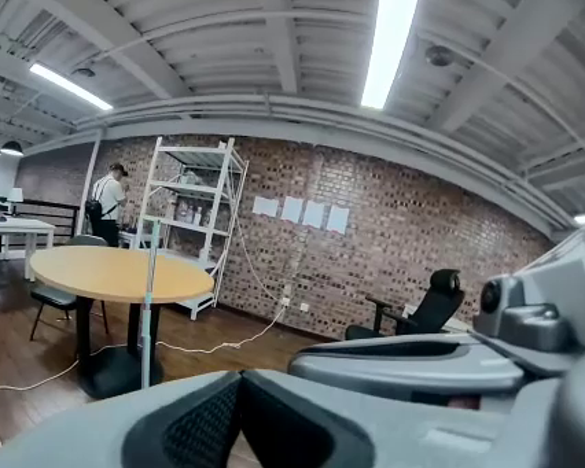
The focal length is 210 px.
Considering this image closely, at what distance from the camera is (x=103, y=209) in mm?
1872

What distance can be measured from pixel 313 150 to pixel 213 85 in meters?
1.691

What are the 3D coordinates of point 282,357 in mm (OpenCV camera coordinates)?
(-58, 1224, 1844)

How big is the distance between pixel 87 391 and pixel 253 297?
6.924 ft

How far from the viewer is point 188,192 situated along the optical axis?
2580 mm

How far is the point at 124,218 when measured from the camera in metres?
2.754

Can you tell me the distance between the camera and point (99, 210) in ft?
6.015

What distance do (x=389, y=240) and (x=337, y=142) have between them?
1401mm

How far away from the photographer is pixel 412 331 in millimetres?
1492

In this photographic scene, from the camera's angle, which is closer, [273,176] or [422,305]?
[422,305]

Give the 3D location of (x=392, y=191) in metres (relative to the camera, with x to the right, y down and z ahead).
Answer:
(1.260, -0.556, 2.654)

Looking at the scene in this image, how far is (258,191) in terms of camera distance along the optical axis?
2.708 metres

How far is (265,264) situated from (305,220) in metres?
0.746

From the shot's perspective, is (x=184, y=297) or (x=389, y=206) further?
(x=389, y=206)

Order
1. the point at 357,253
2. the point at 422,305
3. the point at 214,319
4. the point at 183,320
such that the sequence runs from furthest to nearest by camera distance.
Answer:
the point at 357,253 → the point at 214,319 → the point at 183,320 → the point at 422,305

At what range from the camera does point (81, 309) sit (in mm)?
697

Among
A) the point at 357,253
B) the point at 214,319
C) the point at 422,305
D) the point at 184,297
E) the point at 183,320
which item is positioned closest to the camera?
the point at 184,297

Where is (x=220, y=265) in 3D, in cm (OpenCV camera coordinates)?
(-92.7, 39.6, 254.8)

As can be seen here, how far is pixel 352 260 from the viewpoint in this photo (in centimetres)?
259.1

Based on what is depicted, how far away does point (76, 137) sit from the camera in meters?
2.897

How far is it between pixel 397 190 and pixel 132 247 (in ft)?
11.228

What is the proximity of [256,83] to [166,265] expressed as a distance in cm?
262.7

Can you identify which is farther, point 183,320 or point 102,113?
point 102,113
